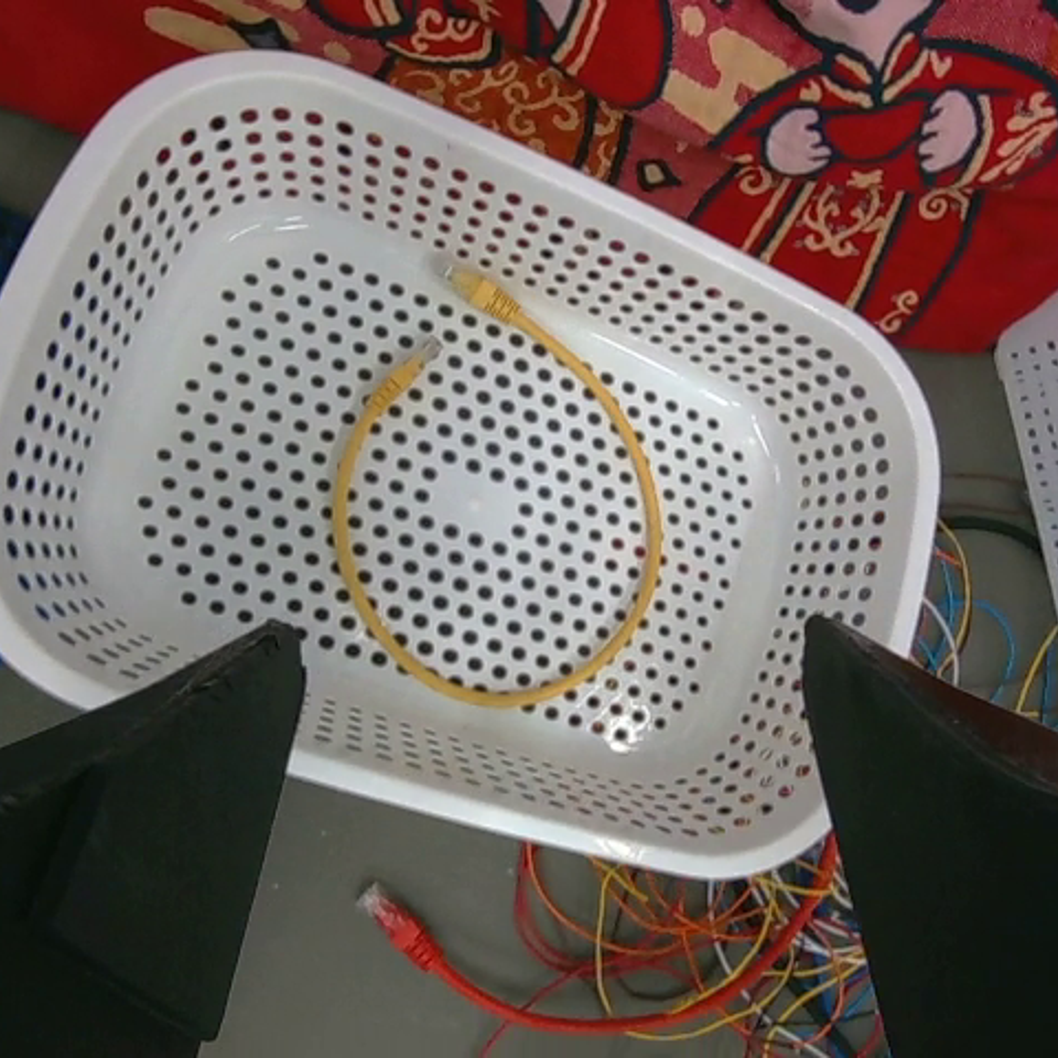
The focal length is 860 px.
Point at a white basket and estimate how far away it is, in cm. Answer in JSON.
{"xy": [219, 281], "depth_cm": 37.1}
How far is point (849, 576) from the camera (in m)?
0.391
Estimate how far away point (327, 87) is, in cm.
31.2
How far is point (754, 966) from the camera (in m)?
0.416
